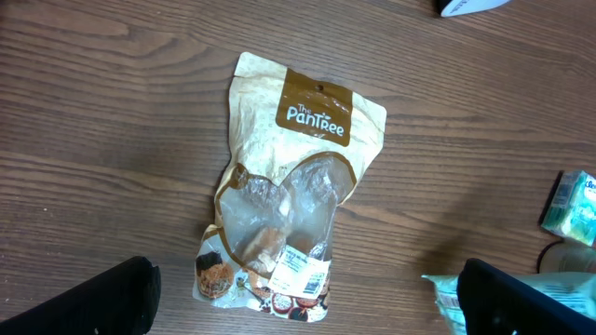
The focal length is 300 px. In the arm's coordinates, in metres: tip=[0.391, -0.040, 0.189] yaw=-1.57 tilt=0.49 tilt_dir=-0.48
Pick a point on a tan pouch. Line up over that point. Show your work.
Tan pouch: at (307, 127)
Spot straight below the gripper: (250, 201)
Gap right in the image ≈ 0.048 m
Gap up in the image ≈ 0.065 m
Image right, in the arm's axes = (cos(yaw), sin(yaw)) = (cos(-1.57), sin(-1.57)) = (0.001, -1.000)
Image up, in the arm's axes = (-sin(yaw), cos(yaw)) = (1.000, 0.001)
Move = gap right · image right + gap up · image up = 0.048 · (0.001, -1.000) + 0.065 · (1.000, 0.001) = (0.065, -0.048) m
Goal = tip + move = (0.391, -0.040) + (0.065, -0.048) = (0.456, -0.088) m
Distance to move = √(0.065² + (-0.048)²) = 0.081 m
Lined up before the move (within 0.02 m)? 0.081 ≥ 0.02, so no
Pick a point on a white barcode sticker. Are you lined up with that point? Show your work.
White barcode sticker: at (299, 275)
Spot straight below the gripper: (250, 201)
Gap right in the image ≈ 0.043 m
Gap up in the image ≈ -0.066 m
Image right, in the arm's axes = (cos(yaw), sin(yaw)) = (cos(-1.57), sin(-1.57)) = (0.001, -1.000)
Image up, in the arm's axes = (-sin(yaw), cos(yaw)) = (1.000, 0.001)
Move = gap right · image right + gap up · image up = 0.043 · (0.001, -1.000) + (-0.066) · (1.000, 0.001) = (-0.066, -0.043) m
Goal = tip + move = (0.391, -0.040) + (-0.066, -0.043) = (0.325, -0.083) m
Distance to move = √((-0.066)² + (-0.043)²) = 0.079 m
Lined up (within 0.02 m)? 0.079 ≥ 0.02, so no
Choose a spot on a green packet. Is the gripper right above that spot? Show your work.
Green packet: at (570, 218)
Spot straight below the gripper: (250, 201)
Gap right in the image ≈ 0.362 m
Gap up in the image ≈ -0.027 m
Image right, in the arm's axes = (cos(yaw), sin(yaw)) = (cos(-1.57), sin(-1.57)) = (0.001, -1.000)
Image up, in the arm's axes = (-sin(yaw), cos(yaw)) = (1.000, 0.001)
Move = gap right · image right + gap up · image up = 0.362 · (0.001, -1.000) + (-0.027) · (1.000, 0.001) = (-0.027, -0.362) m
Goal = tip + move = (0.391, -0.040) + (-0.027, -0.362) = (0.364, -0.402) m
Distance to move = √((-0.027)² + (-0.362)²) = 0.363 m
Lined up (within 0.02 m)? 0.363 ≥ 0.02, so no
